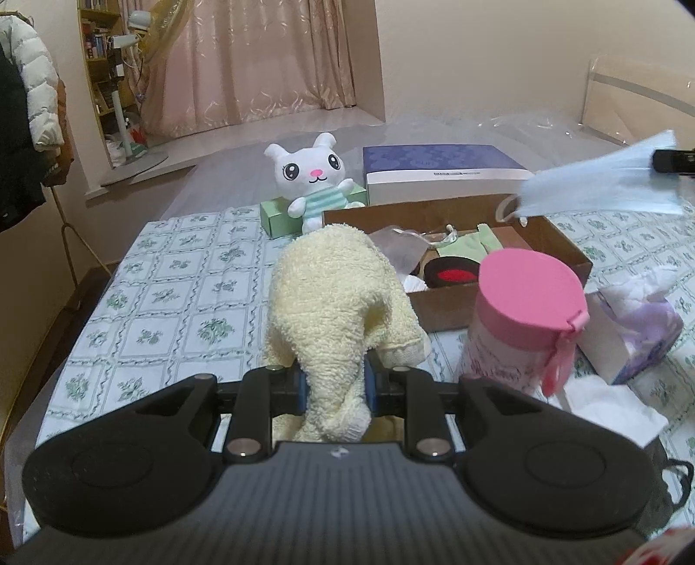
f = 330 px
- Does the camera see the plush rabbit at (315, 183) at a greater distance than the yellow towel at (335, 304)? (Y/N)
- Y
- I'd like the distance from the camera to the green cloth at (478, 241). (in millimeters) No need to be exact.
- 480 mm
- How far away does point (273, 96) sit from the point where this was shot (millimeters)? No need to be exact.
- 1798 mm
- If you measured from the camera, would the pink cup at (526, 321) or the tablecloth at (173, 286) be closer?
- the pink cup
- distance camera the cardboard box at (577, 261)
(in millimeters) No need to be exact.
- 345 mm
